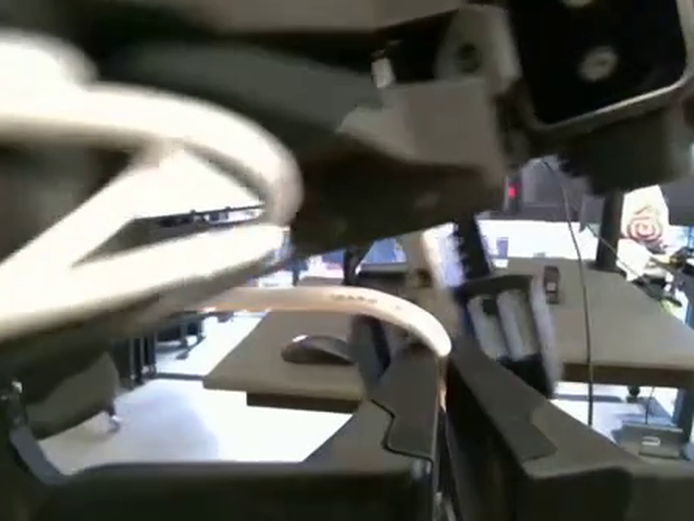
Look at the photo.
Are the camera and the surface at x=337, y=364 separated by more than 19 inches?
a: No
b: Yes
b
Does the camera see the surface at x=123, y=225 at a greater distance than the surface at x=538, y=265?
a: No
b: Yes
a
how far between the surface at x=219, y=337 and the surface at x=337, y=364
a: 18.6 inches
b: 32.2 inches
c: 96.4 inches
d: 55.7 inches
c
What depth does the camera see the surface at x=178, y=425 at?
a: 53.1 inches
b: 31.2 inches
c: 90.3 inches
c
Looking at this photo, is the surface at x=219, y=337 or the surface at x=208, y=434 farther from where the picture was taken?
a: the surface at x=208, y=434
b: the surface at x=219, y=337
b
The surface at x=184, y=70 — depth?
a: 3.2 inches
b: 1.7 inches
a
